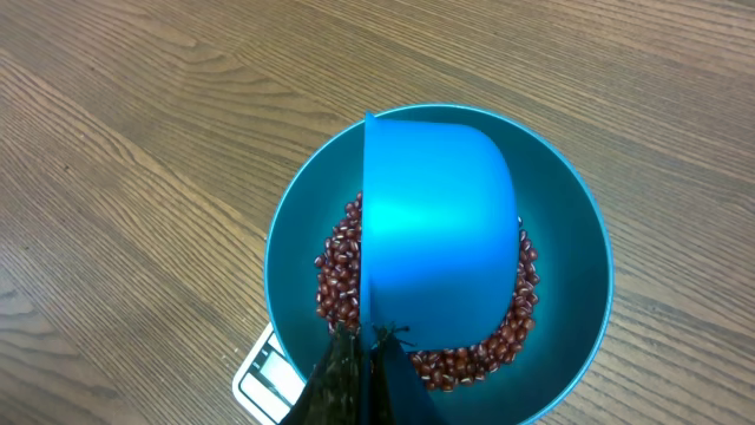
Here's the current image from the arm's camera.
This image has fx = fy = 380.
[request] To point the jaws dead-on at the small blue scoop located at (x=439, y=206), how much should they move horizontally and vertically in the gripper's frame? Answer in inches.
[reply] right 0.7 inches / up 1.1 inches
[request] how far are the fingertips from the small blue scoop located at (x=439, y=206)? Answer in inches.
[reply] about 1.7 inches
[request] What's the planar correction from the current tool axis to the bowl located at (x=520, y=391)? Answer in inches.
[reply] right 2.8 inches / down 3.4 inches
